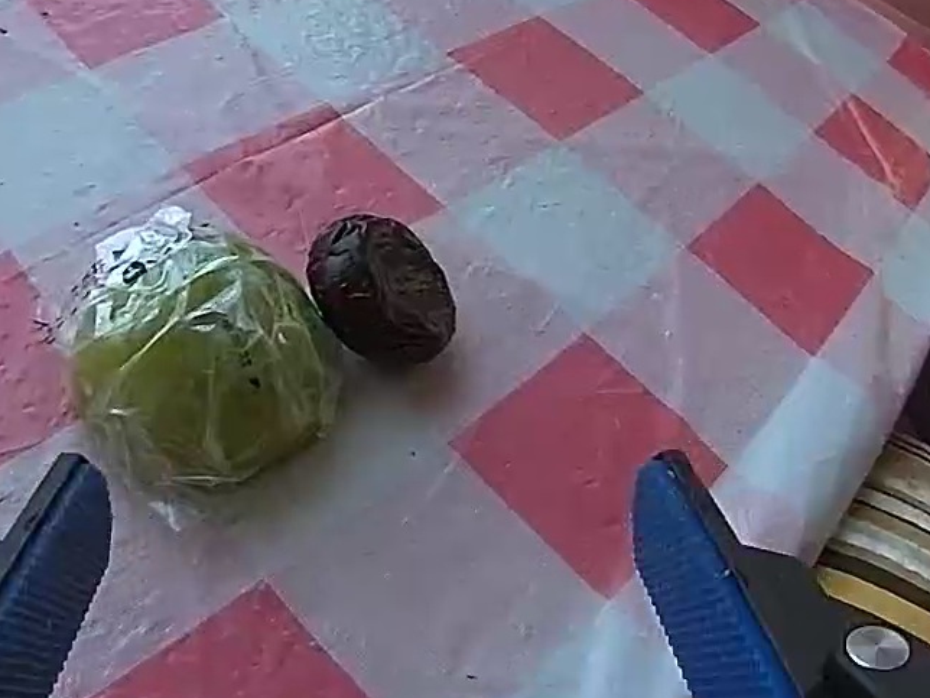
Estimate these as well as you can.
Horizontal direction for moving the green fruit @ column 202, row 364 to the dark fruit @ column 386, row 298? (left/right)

right

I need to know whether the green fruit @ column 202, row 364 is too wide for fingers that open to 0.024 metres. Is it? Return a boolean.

true

